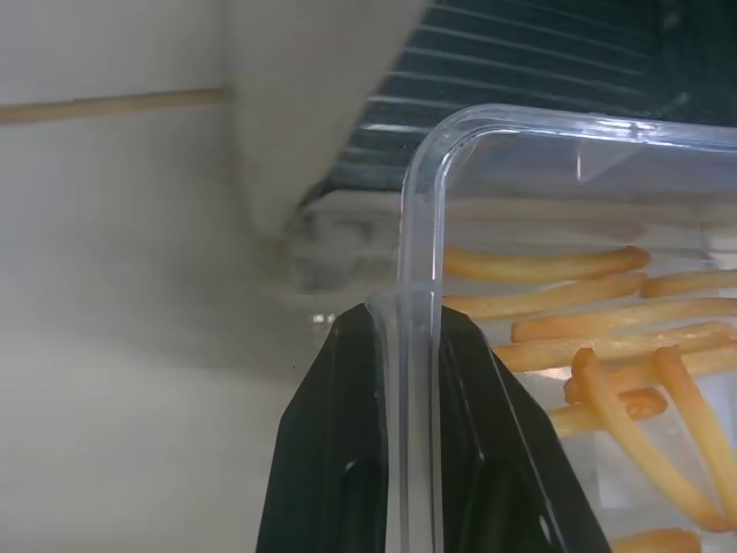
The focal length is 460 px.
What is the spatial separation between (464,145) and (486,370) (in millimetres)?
46

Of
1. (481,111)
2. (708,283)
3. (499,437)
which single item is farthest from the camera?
(708,283)

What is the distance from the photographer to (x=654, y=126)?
0.330ft

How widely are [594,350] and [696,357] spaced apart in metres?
0.033

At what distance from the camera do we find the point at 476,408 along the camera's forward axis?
64 millimetres

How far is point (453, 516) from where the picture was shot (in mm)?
64

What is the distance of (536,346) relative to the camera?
12.4 centimetres

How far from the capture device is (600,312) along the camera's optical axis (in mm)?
124

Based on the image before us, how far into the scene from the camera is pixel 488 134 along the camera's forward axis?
93 millimetres

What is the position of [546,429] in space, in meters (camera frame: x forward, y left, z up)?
(0.067, -0.026, -0.022)

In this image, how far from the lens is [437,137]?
0.091 meters

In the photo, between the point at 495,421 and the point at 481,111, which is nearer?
the point at 495,421

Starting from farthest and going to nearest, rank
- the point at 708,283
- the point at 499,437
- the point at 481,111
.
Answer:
the point at 708,283 > the point at 481,111 > the point at 499,437

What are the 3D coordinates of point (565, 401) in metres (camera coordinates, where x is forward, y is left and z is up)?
(0.122, -0.053, -0.033)

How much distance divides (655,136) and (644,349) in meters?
0.057

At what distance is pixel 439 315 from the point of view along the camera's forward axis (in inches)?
3.22

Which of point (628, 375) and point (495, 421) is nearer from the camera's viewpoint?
point (495, 421)

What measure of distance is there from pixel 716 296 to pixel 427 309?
11.8 cm

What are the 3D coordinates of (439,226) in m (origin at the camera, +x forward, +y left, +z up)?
(0.088, -0.014, 0.010)

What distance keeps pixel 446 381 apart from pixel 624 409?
0.072 metres

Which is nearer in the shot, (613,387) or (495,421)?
(495,421)

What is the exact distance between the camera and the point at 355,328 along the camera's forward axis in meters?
0.080
